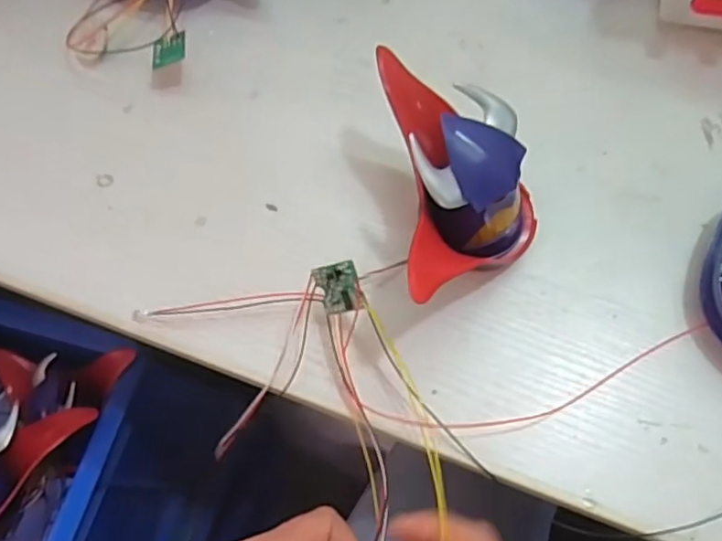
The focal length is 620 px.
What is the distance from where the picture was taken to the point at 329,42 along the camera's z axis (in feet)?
1.268

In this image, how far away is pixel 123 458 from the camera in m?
0.485

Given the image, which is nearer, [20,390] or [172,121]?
[172,121]

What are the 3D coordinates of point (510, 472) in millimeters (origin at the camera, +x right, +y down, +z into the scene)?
(72, 97, 294)

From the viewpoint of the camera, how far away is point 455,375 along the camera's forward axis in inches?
12.17

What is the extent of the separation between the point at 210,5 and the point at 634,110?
0.896 feet

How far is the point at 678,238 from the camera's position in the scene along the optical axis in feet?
1.076

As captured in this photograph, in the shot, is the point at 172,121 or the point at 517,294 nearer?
the point at 517,294

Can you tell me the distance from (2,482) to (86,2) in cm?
32.1

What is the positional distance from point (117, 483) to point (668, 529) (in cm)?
39.5

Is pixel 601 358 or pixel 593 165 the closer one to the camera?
pixel 601 358

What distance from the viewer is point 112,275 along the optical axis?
33.9 cm

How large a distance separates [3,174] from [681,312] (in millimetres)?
386

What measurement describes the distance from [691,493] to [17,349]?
18.54 inches

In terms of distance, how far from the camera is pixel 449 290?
0.324m

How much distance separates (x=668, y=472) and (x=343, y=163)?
0.233m

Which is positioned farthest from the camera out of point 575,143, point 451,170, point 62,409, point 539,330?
point 62,409

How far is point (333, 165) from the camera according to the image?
0.358 metres

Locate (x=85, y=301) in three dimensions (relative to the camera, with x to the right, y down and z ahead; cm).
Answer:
(-14.6, 1.6, 33.3)

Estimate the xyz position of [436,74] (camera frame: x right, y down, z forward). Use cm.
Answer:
(4.6, -11.9, 37.3)

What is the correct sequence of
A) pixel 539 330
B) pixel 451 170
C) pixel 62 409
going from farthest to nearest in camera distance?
1. pixel 62 409
2. pixel 539 330
3. pixel 451 170

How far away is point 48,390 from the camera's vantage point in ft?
1.530

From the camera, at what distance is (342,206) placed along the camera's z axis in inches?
13.76
